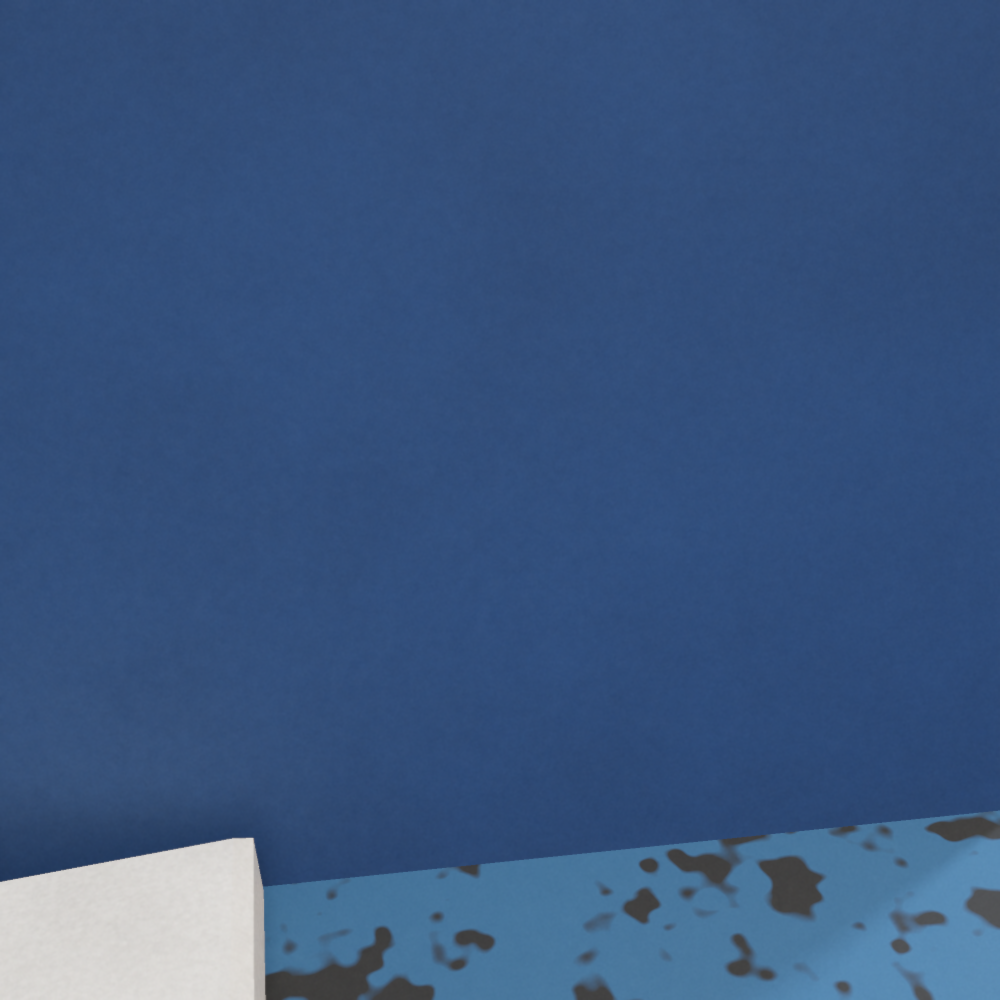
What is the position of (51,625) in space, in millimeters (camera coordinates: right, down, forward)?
(-49, 14, 124)

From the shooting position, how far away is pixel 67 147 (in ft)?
0.344

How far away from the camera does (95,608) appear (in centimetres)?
12.3

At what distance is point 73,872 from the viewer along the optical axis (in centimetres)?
12.6

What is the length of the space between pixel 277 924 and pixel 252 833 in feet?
0.036

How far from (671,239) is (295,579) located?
0.176ft

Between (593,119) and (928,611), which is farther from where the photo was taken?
(928,611)

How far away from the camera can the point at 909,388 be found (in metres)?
0.120

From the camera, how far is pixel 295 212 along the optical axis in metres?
0.109

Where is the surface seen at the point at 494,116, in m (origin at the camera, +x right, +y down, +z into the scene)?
(-0.001, -0.036, 0.106)

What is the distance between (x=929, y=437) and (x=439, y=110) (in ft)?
0.204

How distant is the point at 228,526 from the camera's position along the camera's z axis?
12.1 centimetres

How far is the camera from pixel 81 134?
0.343 ft

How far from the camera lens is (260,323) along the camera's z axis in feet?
0.369

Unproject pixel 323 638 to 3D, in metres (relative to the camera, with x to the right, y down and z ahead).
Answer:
(-0.020, 0.016, 0.127)

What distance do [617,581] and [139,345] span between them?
57 millimetres

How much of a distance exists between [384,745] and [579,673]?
0.024m

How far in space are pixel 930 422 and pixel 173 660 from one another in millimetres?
87

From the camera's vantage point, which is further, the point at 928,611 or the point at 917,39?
the point at 928,611

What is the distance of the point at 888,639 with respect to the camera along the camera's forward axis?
0.432ft

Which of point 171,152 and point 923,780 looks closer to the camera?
point 171,152
